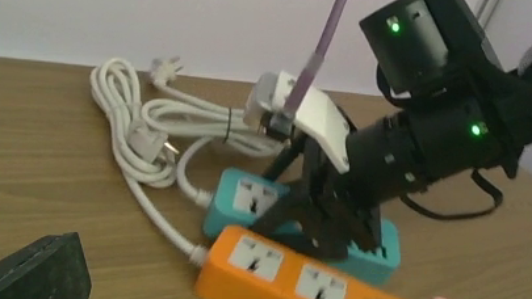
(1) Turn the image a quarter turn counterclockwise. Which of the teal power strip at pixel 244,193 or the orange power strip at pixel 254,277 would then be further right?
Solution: the orange power strip
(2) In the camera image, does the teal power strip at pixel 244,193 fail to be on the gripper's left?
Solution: no
